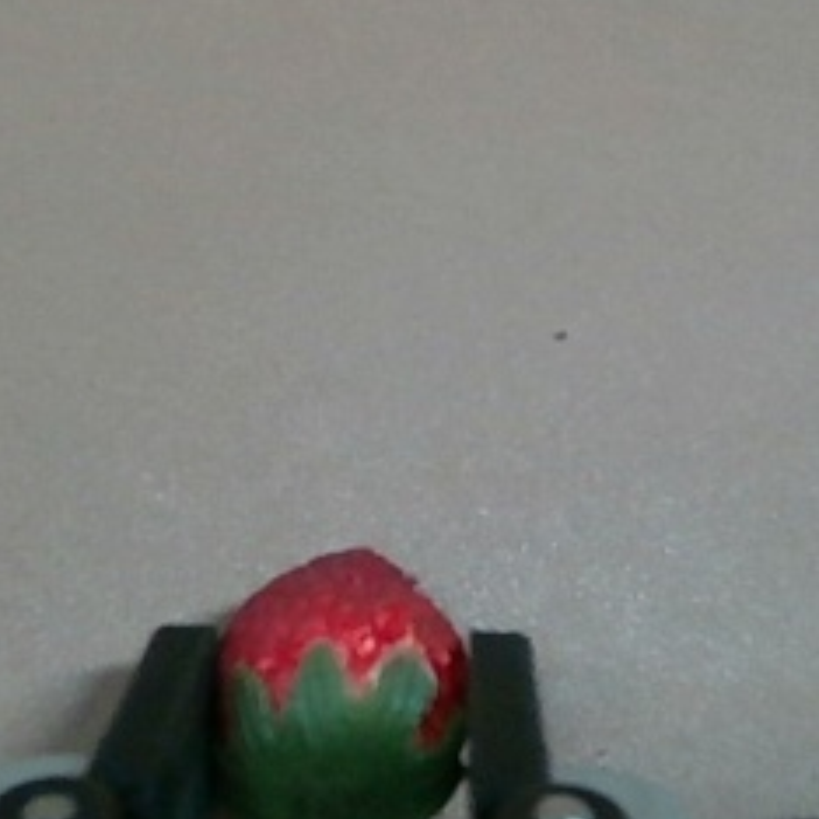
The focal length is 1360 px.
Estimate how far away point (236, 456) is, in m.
0.180
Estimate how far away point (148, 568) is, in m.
0.170
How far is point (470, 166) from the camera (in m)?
0.214
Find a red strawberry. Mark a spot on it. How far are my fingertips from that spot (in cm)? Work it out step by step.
Where the fingertips would meet: at (339, 762), depth ≈ 16.4 cm
Red strawberry: at (337, 663), depth ≈ 14.4 cm
Ahead = object depth − fingertip depth = 14.4 − 16.4 = -2.0 cm
Right of the fingertips ≈ 0.1 cm
Down from the fingertips ≈ -1.8 cm
Straight-line distance = √(ahead² + right² + down²) = √((-2.0)² + 0.1² + (-1.8)²) = 2.7 cm
